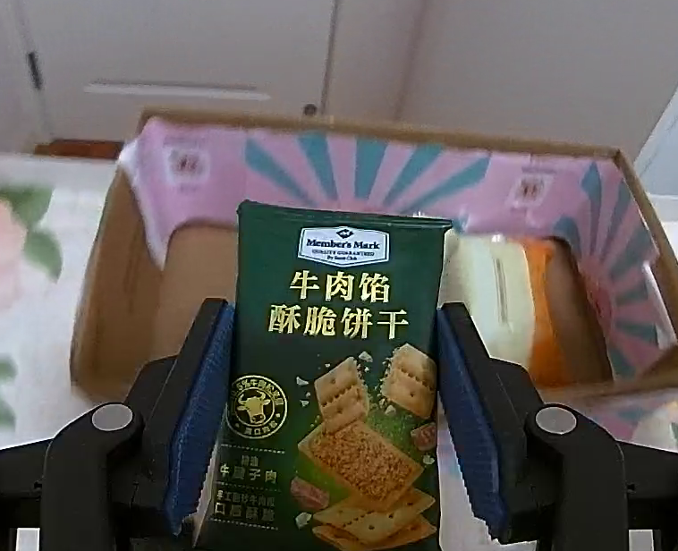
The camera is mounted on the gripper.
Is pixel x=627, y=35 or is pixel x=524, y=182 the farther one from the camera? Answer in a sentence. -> Between pixel x=627, y=35 and pixel x=524, y=182, the greater distance from the camera belongs to pixel x=627, y=35.
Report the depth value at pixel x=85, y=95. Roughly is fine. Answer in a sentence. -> Looking through the camera, pixel x=85, y=95 is about 125 cm away.
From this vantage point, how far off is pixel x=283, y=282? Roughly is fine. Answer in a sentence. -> Pixel x=283, y=282 lies at roughly 12 cm from the camera.
